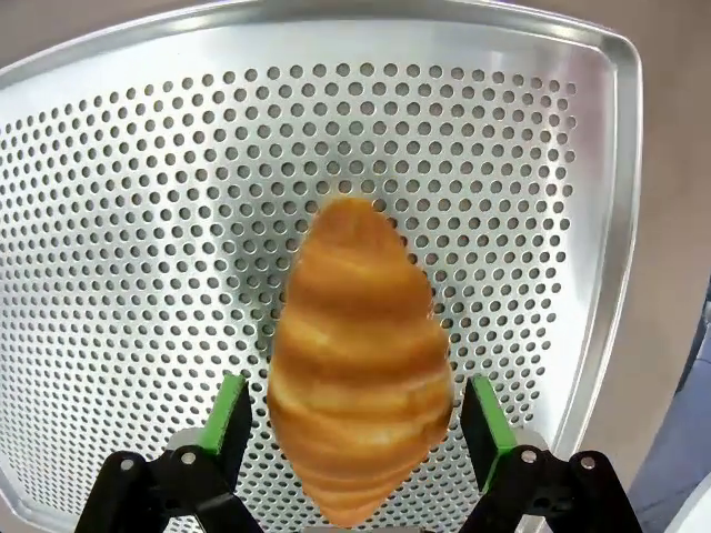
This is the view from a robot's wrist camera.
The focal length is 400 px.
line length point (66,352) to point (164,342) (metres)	0.061
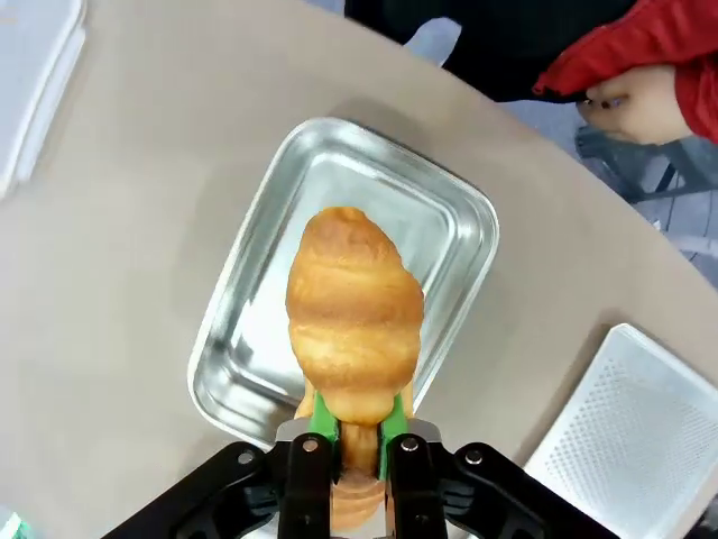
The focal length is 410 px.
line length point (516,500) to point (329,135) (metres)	0.188
